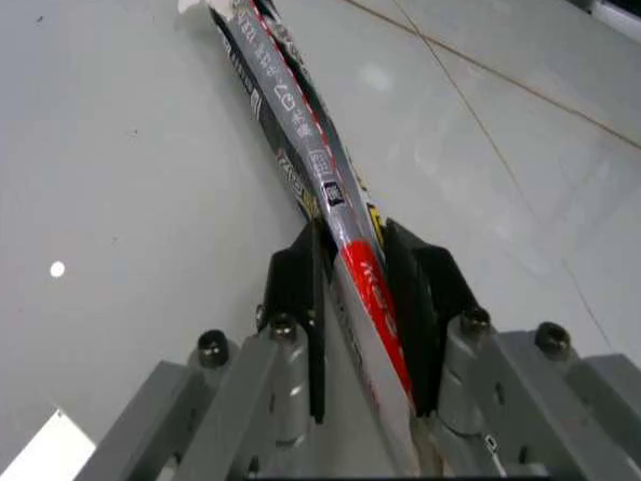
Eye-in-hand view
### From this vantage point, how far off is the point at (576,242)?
17.0 cm.

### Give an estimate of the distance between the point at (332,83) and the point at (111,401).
14.7 cm.

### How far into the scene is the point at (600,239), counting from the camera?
17.7 cm.

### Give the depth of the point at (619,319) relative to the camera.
15.1 cm.

